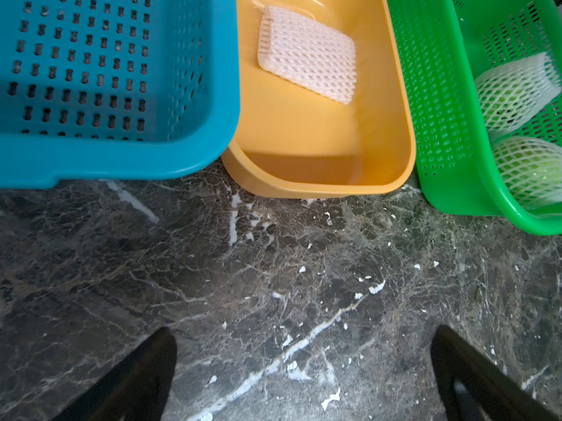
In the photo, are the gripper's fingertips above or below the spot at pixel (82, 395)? Above
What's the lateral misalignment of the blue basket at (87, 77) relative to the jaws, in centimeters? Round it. Left by 16 centimeters
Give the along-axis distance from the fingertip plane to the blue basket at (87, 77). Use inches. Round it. About 6 inches
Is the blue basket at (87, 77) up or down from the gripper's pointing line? Up
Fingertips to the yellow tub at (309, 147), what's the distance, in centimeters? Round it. About 18 centimeters
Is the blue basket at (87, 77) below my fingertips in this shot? No
